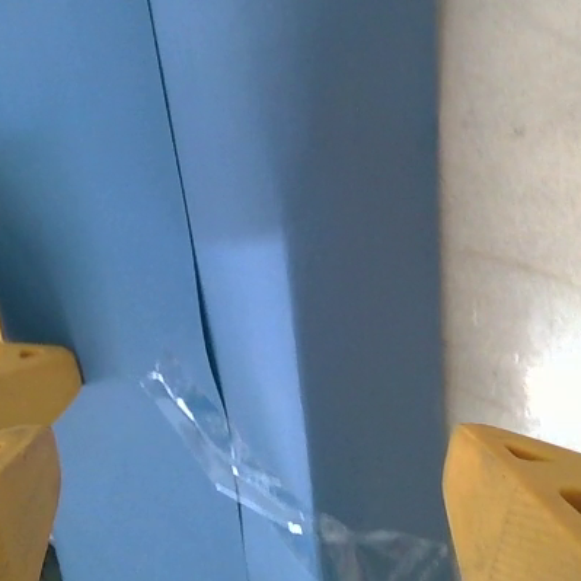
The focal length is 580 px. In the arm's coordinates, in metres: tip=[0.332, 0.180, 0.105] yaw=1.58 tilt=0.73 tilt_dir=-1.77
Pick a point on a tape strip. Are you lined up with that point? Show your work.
Tape strip: pixel (383, 561)
Where the gripper would land, going straight down: (477, 281)
Offset right in the picture ≈ -0.003 m
Offset up in the picture ≈ -0.073 m
Picture right, in the arm's axes = (cos(yaw), sin(yaw)) = (cos(1.58), sin(1.58)) = (-0.009, 1.000)
Picture up, in the arm's axes = (-sin(yaw), cos(yaw)) = (-1.000, -0.009)
Move = offset right × picture right + offset up × picture up = -0.003 × (-0.009, 1.000) + (-0.073) × (-1.000, -0.009) = (0.073, -0.002) m
Target = tip + move = (0.332, 0.180) + (0.073, -0.002) = (0.405, 0.178) m
Distance to move = √(0.073² + (-0.002)²) = 0.073 m
Lined up (within 0.02 m)? 0.073 ≥ 0.02, so no
